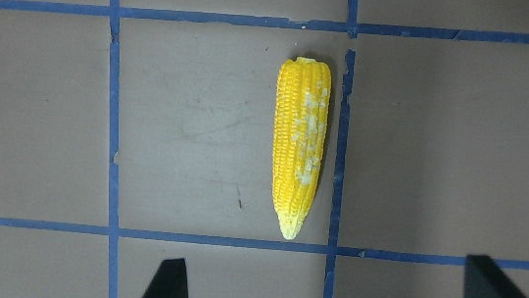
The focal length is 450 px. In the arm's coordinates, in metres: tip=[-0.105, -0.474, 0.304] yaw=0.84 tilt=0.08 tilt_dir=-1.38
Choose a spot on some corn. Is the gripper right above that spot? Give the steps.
Corn: pixel (302, 95)
Going straight down, the gripper lands at: (314, 117)
Gap right in the picture ≈ -0.012 m
Gap up in the picture ≈ 0.020 m
Picture right, in the arm's axes = (cos(yaw), sin(yaw)) = (cos(0.84), sin(0.84)) = (0.667, 0.745)
Picture up, in the arm's axes = (-sin(yaw), cos(yaw)) = (-0.745, 0.667)
Move = gap right × picture right + gap up × picture up = -0.012 × (0.667, 0.745) + 0.020 × (-0.745, 0.667) = (-0.023, 0.004) m
Target = tip + move = (-0.105, -0.474) + (-0.023, 0.004) = (-0.128, -0.470) m
Distance to move = √((-0.023)² + 0.004²) = 0.023 m
Lined up (within 0.02 m)? 0.023 ≥ 0.02, so no
